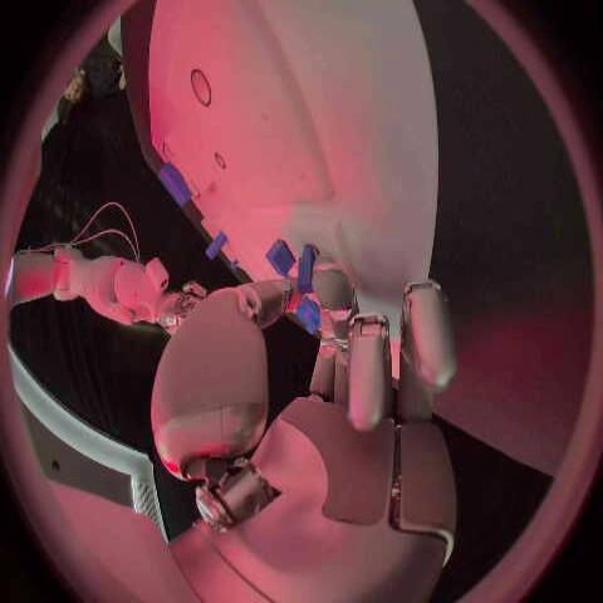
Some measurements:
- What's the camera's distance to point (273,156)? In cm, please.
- That's 7.7 cm.
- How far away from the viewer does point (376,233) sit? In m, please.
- 0.080 m or so.
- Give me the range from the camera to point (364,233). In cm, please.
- Somewhere near 8.5 cm.
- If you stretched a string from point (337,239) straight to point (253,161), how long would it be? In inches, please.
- I'd say 2.5 in.
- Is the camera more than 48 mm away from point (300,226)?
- yes
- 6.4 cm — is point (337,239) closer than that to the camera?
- no
